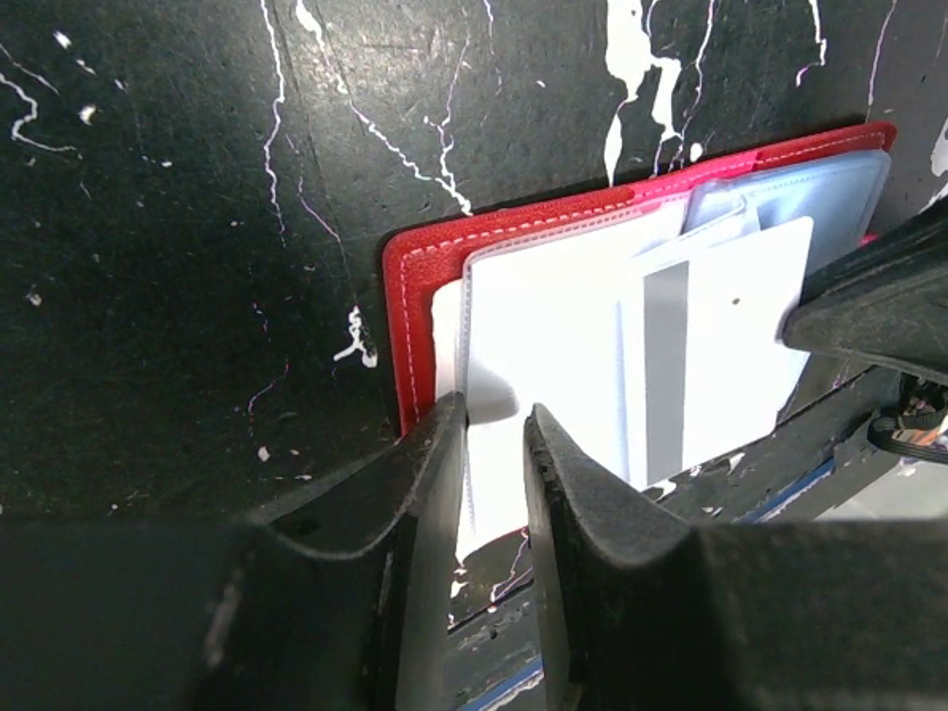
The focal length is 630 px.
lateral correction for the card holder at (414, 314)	0.6 inches left.
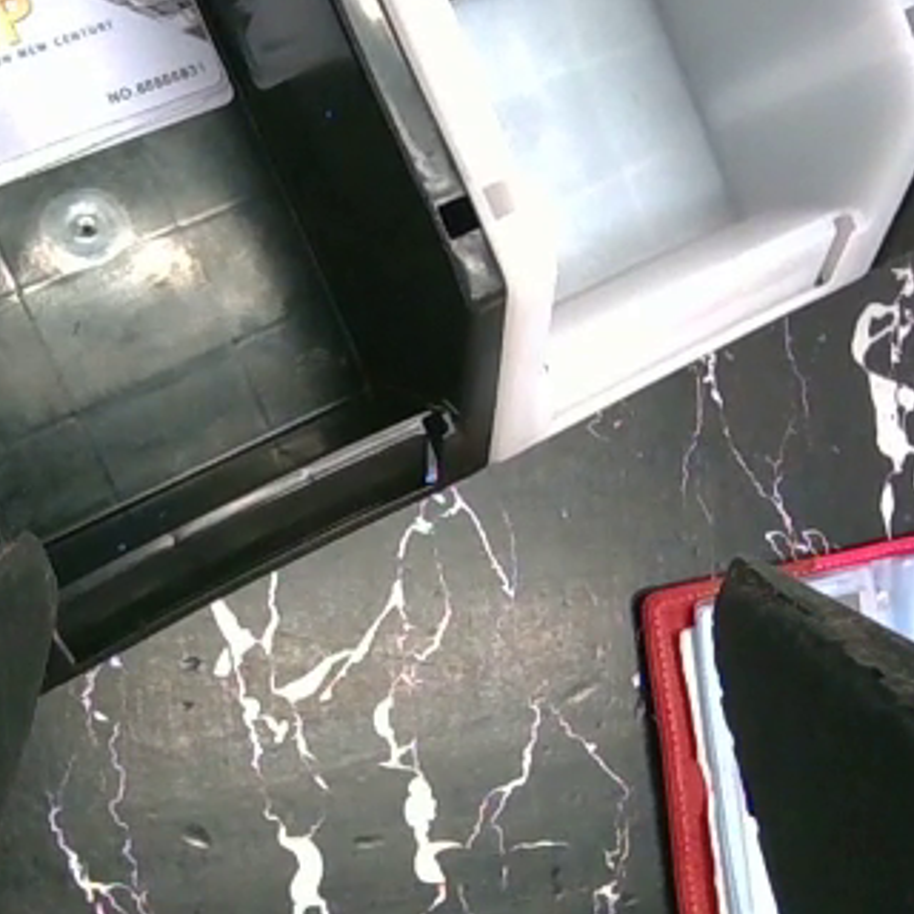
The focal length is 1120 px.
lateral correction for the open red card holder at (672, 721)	3.1 inches right.
